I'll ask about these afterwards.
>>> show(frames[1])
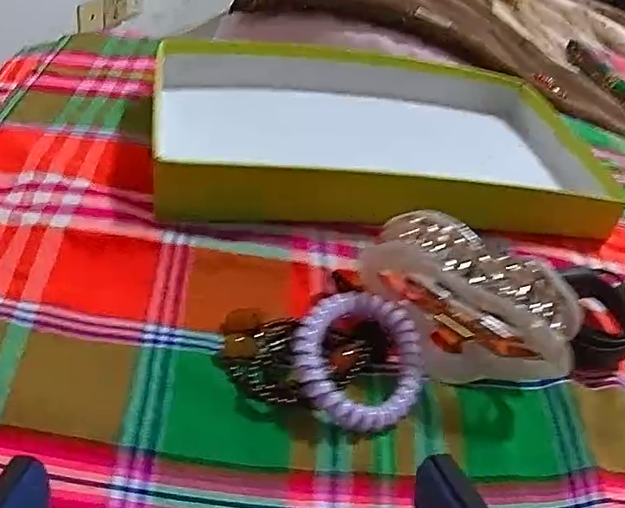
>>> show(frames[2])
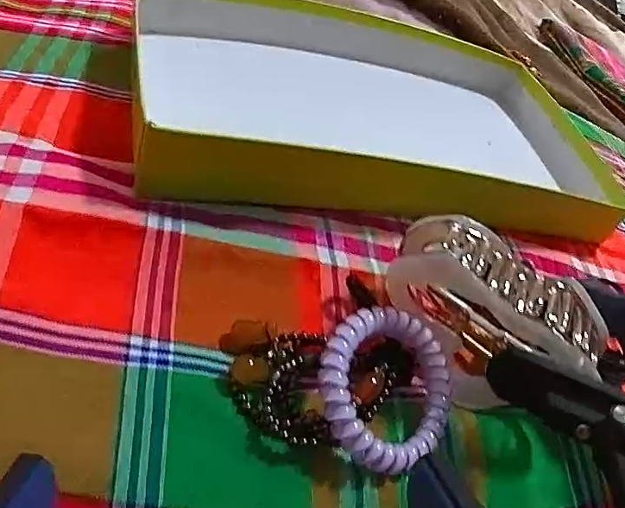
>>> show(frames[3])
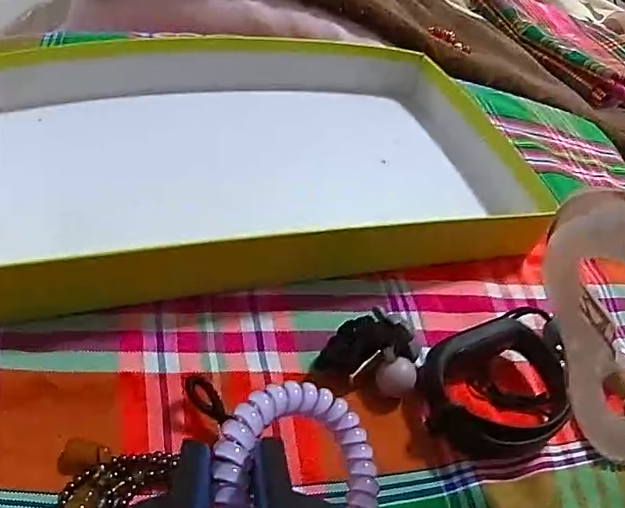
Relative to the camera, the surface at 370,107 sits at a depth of 32.6 centimetres.
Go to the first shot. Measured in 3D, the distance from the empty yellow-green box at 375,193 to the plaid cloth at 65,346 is 15.1 centimetres.
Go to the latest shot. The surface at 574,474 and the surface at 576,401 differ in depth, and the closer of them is the surface at 576,401.
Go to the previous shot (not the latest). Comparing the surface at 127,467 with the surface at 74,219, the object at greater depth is the surface at 74,219.
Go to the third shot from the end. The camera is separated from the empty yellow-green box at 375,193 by 24.6 centimetres.
